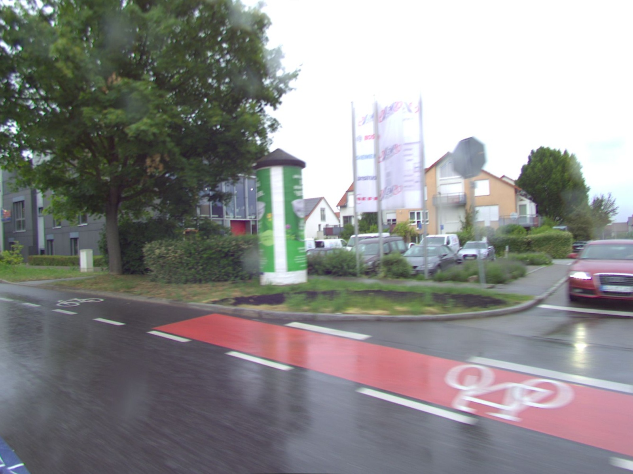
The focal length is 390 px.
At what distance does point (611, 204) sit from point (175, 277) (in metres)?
64.8

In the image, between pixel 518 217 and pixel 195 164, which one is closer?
pixel 195 164

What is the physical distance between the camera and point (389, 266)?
14.3 meters

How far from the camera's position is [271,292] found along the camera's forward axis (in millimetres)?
8973

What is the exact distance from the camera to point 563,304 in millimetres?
8408

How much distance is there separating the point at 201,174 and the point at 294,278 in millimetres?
3601

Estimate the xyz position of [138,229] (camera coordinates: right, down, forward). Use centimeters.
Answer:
(-644, -27, 1397)

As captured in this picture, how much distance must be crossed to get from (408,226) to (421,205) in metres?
29.9

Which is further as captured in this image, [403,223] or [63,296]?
[403,223]

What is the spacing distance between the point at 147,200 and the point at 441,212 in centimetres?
3626

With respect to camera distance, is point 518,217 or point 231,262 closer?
point 231,262

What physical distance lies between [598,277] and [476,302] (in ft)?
10.2

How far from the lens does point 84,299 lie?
9.79 metres

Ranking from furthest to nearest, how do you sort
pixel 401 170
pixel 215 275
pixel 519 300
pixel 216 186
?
pixel 401 170 → pixel 216 186 → pixel 215 275 → pixel 519 300

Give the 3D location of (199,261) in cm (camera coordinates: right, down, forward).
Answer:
(-325, 67, 1081)

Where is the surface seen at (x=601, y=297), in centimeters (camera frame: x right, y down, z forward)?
(600, 123, 865)

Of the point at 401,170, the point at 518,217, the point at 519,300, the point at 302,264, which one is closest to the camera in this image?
the point at 519,300

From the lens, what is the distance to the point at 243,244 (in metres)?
11.3

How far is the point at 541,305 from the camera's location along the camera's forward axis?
8483mm

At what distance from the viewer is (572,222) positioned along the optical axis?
57.5m

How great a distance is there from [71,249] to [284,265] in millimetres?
25974

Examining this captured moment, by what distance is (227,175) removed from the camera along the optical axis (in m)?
12.9

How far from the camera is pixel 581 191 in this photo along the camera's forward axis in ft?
171
